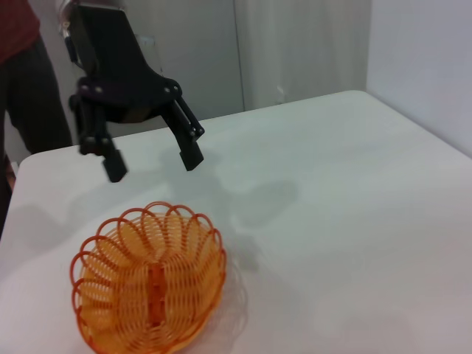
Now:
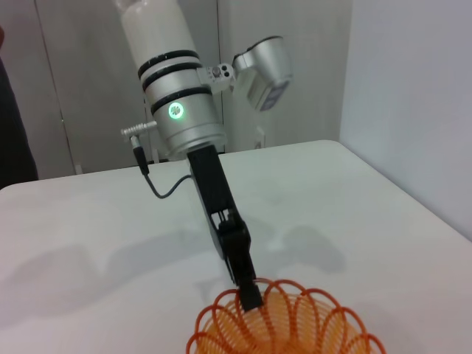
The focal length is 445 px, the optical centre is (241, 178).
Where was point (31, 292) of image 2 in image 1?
[61, 254]
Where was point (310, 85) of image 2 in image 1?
[331, 36]
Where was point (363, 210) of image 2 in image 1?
[395, 158]
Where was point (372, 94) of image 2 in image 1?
[400, 35]
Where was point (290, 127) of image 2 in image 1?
[311, 83]
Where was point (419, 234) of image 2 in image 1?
[455, 179]
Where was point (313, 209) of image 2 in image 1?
[341, 160]
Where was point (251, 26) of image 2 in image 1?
out of view
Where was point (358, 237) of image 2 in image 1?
[390, 185]
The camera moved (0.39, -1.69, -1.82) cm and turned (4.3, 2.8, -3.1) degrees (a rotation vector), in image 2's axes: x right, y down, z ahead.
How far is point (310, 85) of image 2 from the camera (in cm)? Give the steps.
Same point in image 1: (331, 36)
Lens distortion: small
Corrected for the turn = (331, 36) rotated by (-4.3, -2.8, 3.1) degrees = (313, 77)
Shift in y = 77 - 85 = -8 px, too small to triangulate
Depth ≈ 126.4 cm
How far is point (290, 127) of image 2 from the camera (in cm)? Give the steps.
Same point in image 1: (311, 83)
Lens distortion: small
Corrected for the turn = (311, 83) rotated by (-4.3, -2.8, 3.1) degrees = (292, 121)
Shift in y = 121 - 127 = -6 px, too small to triangulate
Depth ≈ 146.1 cm
